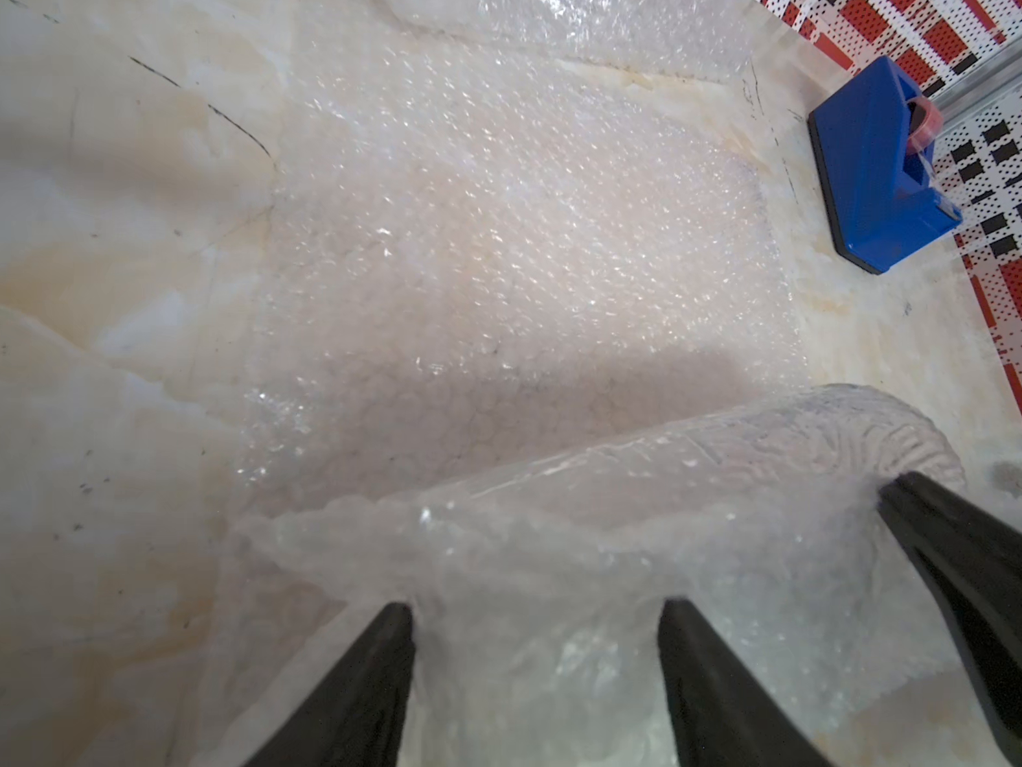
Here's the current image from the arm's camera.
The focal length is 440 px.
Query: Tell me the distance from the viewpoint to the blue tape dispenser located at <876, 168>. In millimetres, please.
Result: Depth: 346mm.
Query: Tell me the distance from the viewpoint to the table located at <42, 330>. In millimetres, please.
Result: Depth: 114mm.
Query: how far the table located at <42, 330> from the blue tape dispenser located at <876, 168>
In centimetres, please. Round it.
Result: The distance is about 49cm.
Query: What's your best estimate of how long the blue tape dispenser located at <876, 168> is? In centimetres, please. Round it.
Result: 16cm end to end.
